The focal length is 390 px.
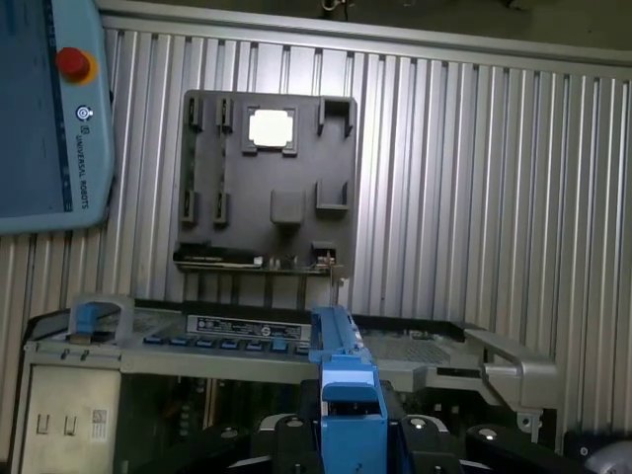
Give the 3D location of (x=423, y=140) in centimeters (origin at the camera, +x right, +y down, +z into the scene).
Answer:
(13.3, -12.4, 47.8)

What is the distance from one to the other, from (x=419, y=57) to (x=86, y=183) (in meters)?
0.418

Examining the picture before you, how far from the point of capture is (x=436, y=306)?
47.1cm

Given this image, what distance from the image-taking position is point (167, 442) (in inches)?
15.94

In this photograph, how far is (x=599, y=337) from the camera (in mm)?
481

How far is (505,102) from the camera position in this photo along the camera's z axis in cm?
48.9

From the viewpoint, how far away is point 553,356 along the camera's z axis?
0.476 meters

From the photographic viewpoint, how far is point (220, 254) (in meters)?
0.389

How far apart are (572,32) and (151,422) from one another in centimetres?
173.4

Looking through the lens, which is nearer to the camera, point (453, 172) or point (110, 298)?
point (110, 298)

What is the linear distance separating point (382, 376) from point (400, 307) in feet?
0.582

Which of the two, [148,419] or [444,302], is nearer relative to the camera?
[148,419]

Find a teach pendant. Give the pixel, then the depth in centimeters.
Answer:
(45,110), 42.0 centimeters

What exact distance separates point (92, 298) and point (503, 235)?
1.469 feet

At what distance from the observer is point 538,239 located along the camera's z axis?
480mm

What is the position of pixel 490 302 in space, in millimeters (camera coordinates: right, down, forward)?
(214, 75, 474)

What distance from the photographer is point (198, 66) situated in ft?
1.520

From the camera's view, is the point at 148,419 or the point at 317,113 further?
the point at 317,113
